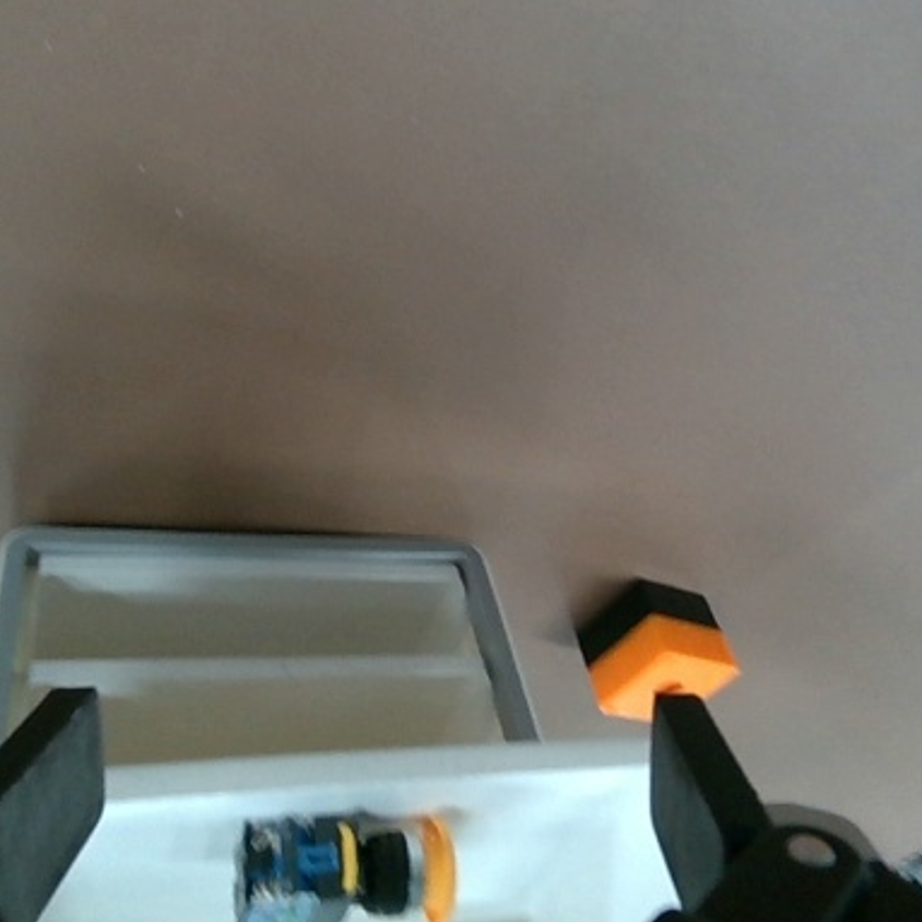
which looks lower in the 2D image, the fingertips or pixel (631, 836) In the 2D image, pixel (631, 836) appears lower than the fingertips.
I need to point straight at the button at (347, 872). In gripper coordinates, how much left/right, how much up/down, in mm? Move the gripper 21 mm left and 124 mm down.
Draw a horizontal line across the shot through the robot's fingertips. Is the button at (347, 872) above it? No.
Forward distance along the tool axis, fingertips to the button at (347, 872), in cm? Close to 15.6 cm.
